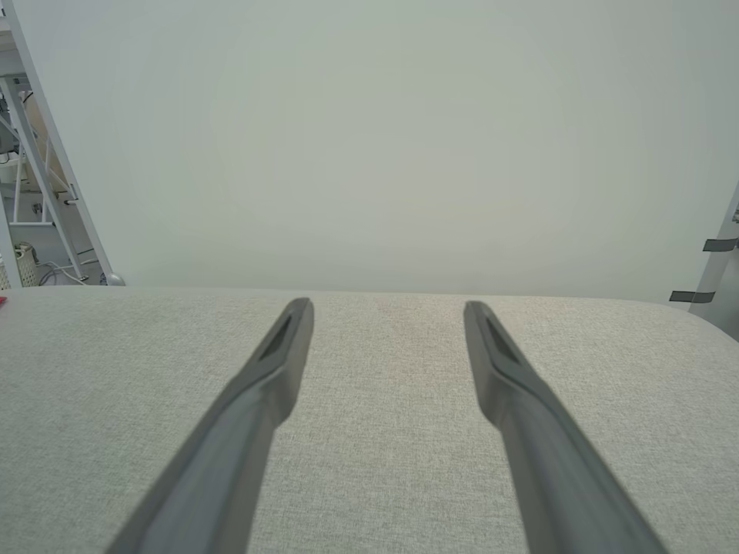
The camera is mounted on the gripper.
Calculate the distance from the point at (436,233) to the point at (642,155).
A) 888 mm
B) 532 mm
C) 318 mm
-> C
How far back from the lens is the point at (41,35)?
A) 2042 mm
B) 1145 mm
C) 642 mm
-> C
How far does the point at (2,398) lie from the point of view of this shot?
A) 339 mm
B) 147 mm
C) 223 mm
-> A
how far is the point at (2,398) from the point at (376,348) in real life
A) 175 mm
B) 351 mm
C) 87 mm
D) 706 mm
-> B
